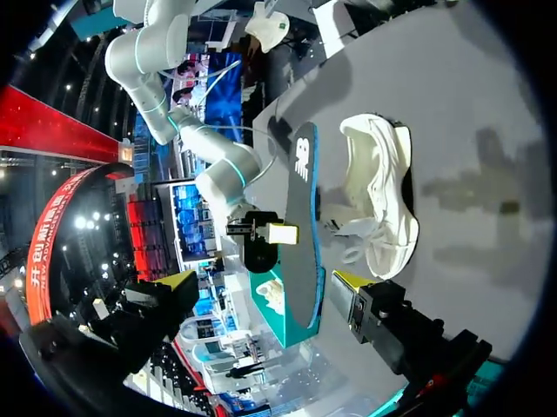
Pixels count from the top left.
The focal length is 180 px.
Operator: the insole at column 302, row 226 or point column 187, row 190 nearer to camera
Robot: the insole at column 302, row 226
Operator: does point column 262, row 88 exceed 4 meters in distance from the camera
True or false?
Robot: false
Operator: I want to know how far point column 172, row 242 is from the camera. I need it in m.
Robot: 5.916 meters
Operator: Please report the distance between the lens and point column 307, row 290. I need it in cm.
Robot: 19.0 centimeters
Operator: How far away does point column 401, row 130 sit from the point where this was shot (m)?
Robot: 0.236 meters
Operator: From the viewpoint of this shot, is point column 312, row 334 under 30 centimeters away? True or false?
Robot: false
